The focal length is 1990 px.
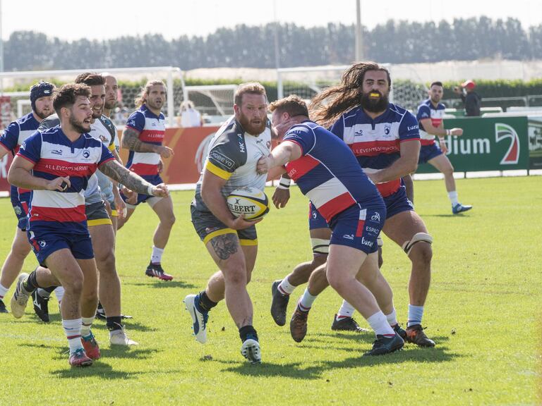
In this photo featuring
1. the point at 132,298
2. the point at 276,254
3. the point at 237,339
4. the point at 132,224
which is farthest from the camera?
the point at 132,224

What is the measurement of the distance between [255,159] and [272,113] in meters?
1.56

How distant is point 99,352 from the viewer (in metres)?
14.6

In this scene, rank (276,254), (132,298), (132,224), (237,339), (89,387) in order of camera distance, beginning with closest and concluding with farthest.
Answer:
(89,387) < (237,339) < (132,298) < (276,254) < (132,224)

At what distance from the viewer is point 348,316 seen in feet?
54.2

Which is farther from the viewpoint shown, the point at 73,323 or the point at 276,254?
the point at 276,254

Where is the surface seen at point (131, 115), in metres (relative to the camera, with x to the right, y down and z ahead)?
(-1.73, -1.09, 24.70)

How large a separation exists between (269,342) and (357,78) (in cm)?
235

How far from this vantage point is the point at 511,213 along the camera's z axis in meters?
34.7

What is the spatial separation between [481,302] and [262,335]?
282 centimetres

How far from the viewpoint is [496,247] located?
85.3 feet

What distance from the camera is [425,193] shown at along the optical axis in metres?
45.0

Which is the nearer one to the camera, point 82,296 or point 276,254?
point 82,296

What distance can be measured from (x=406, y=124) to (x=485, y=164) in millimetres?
38422

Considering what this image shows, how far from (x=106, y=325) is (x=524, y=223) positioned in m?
16.1

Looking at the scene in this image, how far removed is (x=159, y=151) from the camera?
23.9 metres

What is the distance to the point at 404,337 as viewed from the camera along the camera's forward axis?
48.5 feet

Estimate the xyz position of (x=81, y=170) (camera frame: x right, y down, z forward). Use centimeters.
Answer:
(-135, -23, 1425)

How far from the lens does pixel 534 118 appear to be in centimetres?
5400

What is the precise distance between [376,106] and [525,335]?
7.61 ft

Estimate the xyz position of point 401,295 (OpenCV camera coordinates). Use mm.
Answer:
(1278, 906, 19469)

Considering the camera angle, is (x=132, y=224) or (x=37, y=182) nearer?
(x=37, y=182)

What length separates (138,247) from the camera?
29.6 metres
